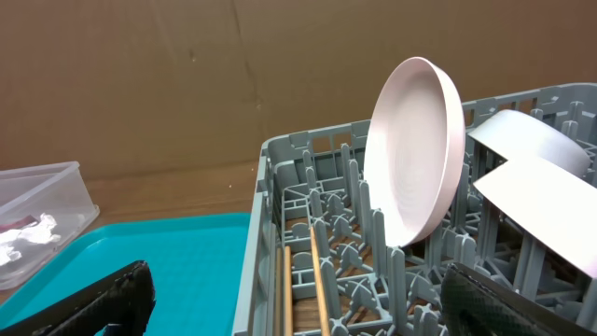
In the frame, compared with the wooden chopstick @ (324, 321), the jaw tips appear higher.
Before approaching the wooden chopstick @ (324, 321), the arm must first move 2.1 centimeters right and 13.4 centimeters down.
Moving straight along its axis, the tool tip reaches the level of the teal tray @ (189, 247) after 26.7 centimeters.
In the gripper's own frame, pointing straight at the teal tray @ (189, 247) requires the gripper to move down.
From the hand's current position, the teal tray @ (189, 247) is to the left.
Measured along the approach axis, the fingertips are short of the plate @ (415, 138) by 23.3 centimeters.
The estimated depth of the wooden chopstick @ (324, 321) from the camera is 23.3 centimeters.
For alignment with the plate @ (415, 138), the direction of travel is right.
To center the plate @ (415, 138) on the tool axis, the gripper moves 12.5 centimeters right and 3.4 centimeters down.
